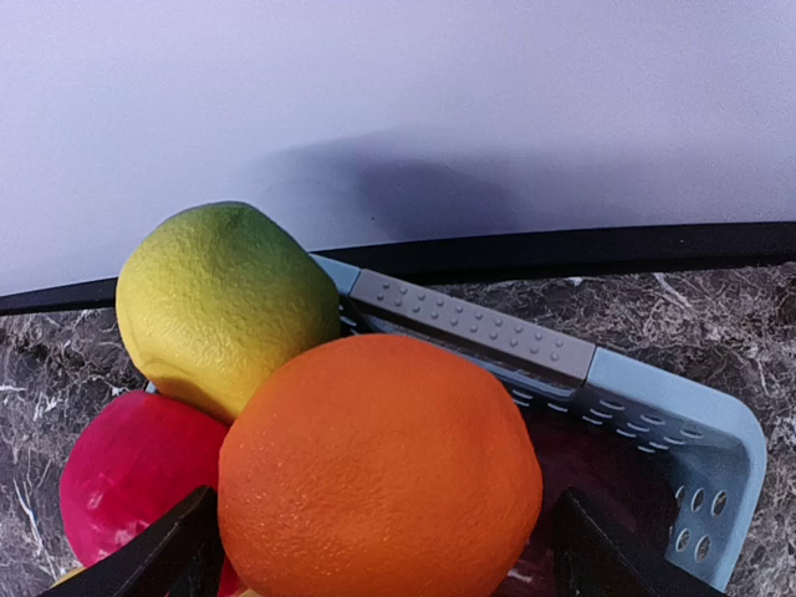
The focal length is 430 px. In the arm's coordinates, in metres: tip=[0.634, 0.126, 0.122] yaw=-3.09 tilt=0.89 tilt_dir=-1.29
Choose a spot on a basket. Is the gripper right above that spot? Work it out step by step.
Basket: pixel (705, 438)
Spot straight below the gripper: (387, 515)
Offset right in the image ≈ 0.093 m
Offset up in the image ≈ 0.011 m
Image right, in the arm's axes = (cos(yaw), sin(yaw)) = (cos(-3.09), sin(-3.09)) = (-0.999, -0.052)
Image up, in the arm's axes = (-sin(yaw), cos(yaw)) = (0.052, -0.999)
Move = offset right × image right + offset up × image up = 0.093 × (-0.999, -0.052) + 0.011 × (0.052, -0.999) = (-0.092, -0.016) m
New position = tip + move = (0.634, 0.126) + (-0.092, -0.016) = (0.542, 0.110) m
Length of the move = √((-0.092)² + (-0.016)²) = 0.093 m
Lined up (within 0.02 m)? 0.093 ≥ 0.02, so no
